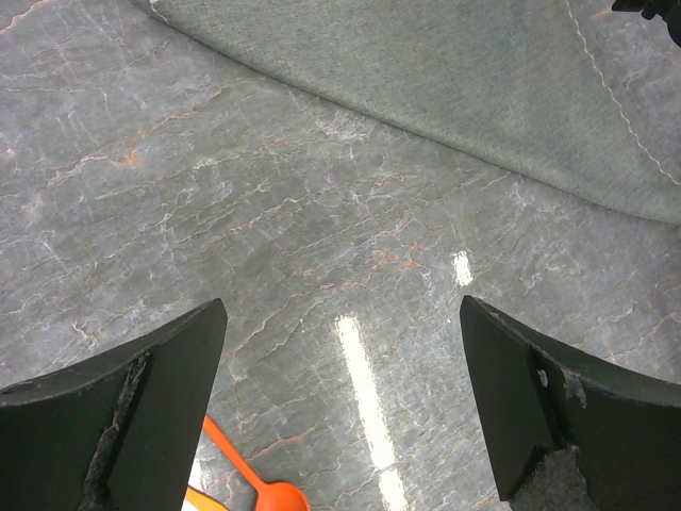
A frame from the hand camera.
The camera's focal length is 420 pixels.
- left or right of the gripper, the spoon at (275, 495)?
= left
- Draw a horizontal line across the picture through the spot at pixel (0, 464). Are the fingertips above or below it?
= above
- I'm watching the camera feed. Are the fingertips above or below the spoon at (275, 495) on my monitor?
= above
